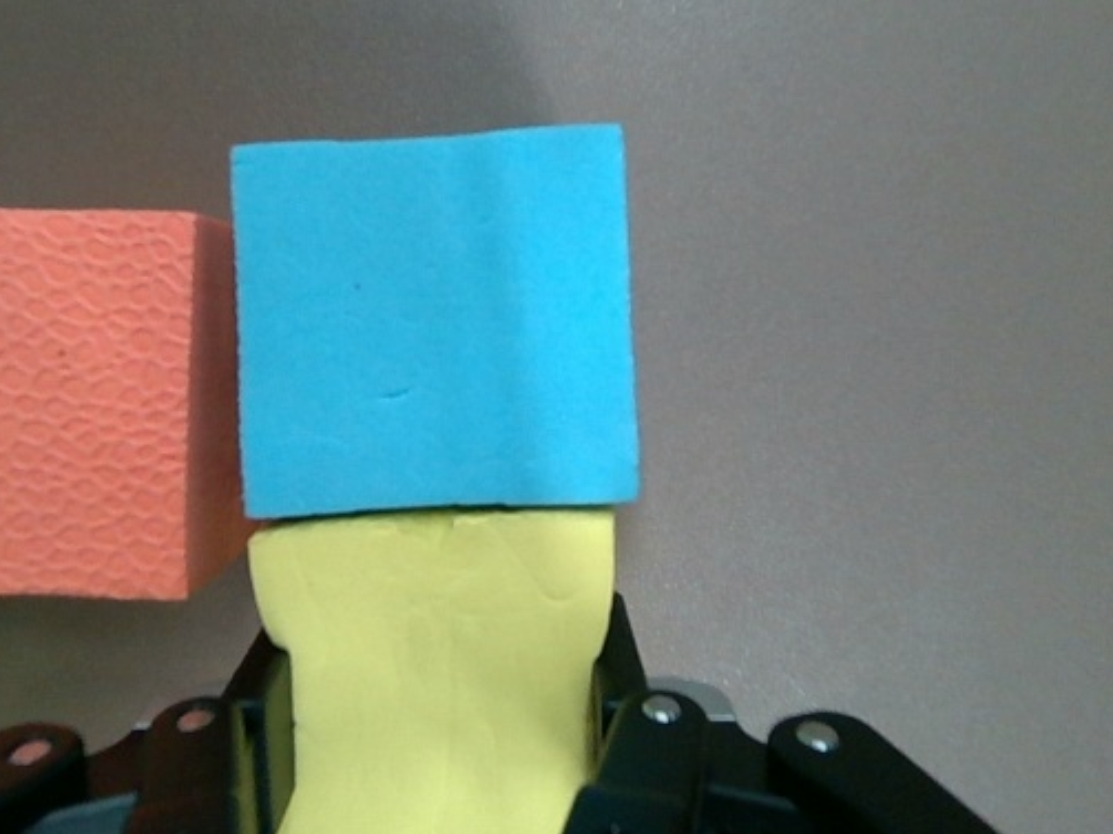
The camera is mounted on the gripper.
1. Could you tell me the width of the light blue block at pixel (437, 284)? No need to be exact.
Looks like 6cm.
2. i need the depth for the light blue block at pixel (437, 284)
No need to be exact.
Estimated at 13cm.
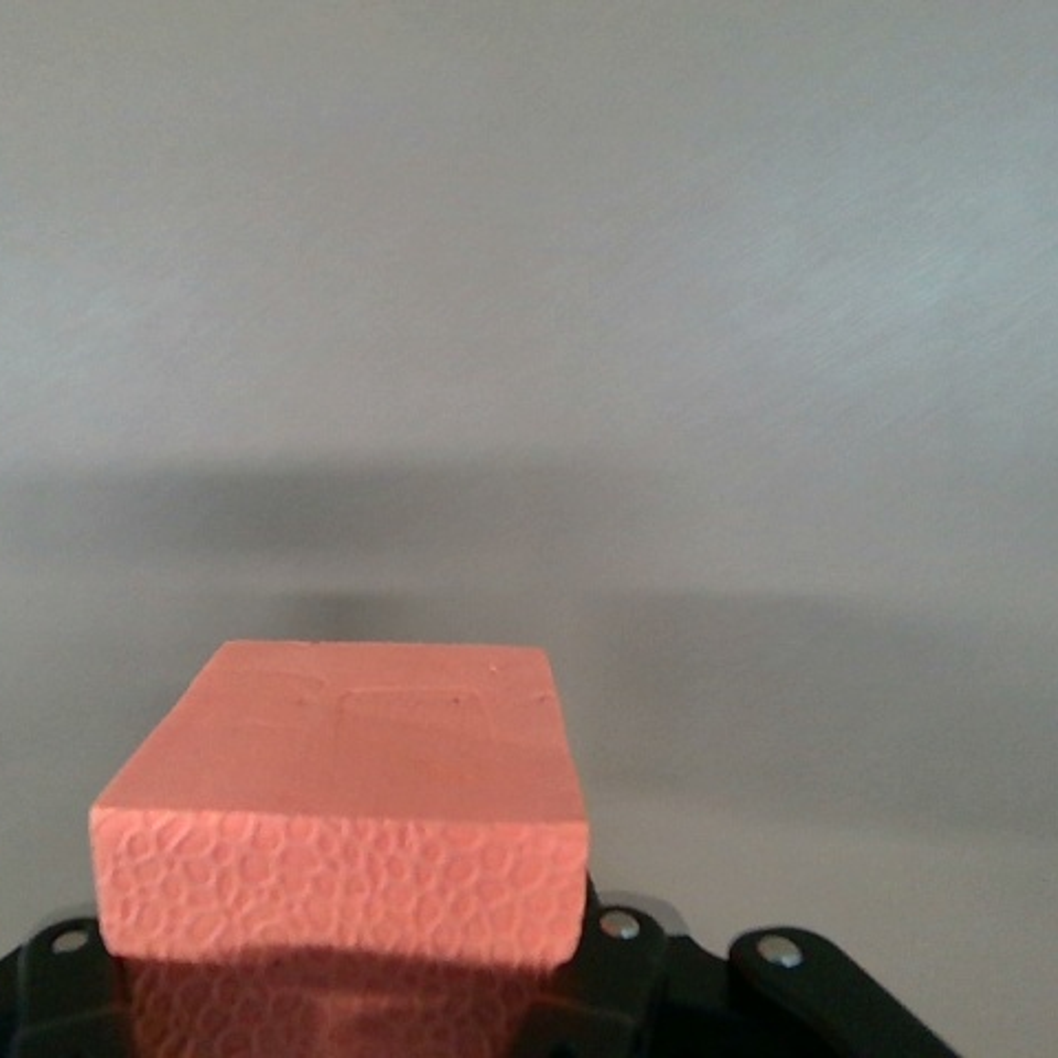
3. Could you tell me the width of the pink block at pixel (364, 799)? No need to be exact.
Looks like 6cm.
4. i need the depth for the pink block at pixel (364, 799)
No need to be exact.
Estimated at 10cm.
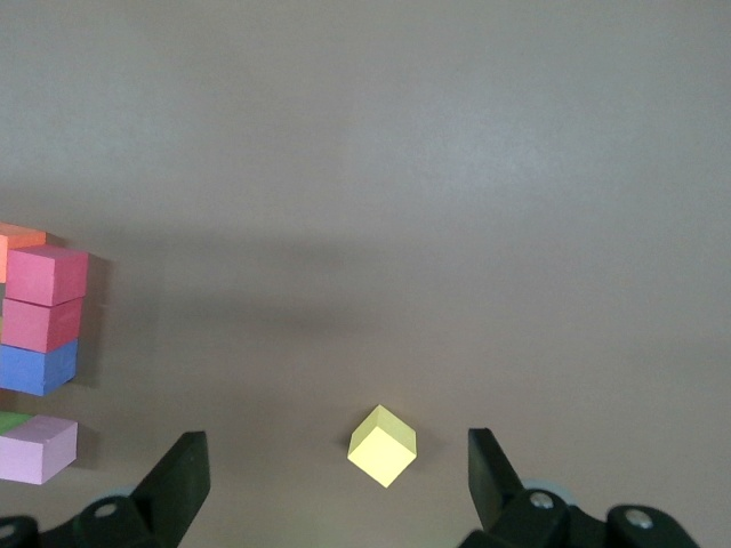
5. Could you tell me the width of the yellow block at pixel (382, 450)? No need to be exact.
Looks like 8cm.
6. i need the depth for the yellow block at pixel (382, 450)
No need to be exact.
Estimated at 54cm.
